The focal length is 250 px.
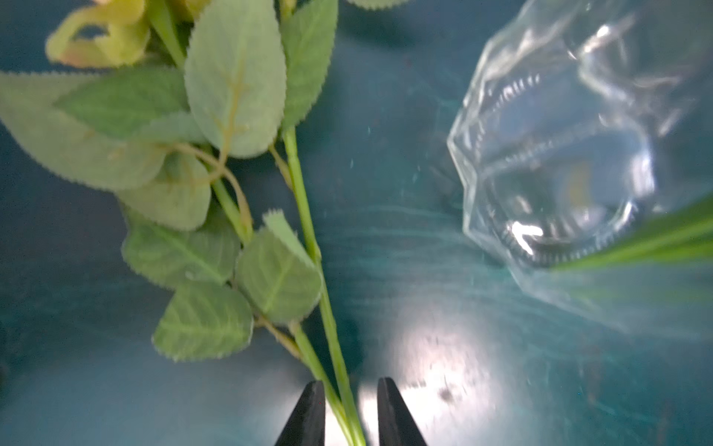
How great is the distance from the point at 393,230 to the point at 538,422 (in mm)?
105

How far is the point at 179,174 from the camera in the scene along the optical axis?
93 mm

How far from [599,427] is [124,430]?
0.708ft

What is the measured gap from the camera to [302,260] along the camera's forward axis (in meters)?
0.091

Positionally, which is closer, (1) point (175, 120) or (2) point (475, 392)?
(1) point (175, 120)

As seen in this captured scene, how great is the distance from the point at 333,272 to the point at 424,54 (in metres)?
0.094

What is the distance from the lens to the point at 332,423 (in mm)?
110

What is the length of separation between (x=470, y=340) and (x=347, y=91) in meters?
0.114

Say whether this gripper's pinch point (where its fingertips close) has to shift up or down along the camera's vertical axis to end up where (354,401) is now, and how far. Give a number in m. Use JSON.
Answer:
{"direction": "down", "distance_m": 0.018}

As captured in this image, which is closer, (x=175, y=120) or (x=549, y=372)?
(x=175, y=120)

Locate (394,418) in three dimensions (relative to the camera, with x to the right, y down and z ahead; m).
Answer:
(0.012, 0.049, 0.073)

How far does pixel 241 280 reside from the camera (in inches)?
3.83

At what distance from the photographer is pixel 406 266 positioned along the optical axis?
0.109m

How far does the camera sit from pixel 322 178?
10.7 centimetres

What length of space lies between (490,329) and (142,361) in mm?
155

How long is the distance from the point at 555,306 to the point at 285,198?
0.126 metres

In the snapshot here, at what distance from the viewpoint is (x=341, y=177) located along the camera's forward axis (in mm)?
107

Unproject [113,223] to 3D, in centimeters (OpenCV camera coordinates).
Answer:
(-10.3, -0.6, 10.8)

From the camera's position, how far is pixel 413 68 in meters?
0.104

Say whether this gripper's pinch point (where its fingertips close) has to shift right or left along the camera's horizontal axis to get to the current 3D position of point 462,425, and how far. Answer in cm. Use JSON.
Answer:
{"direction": "right", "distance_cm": 5.0}

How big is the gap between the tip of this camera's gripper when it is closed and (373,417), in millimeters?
31

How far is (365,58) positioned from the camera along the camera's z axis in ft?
0.341

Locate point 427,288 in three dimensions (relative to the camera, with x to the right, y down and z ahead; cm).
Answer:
(3.3, 2.1, 10.9)

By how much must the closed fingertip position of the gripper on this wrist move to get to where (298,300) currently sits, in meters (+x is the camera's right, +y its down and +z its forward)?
(-0.020, -0.028, -0.001)

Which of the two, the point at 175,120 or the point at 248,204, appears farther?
the point at 248,204
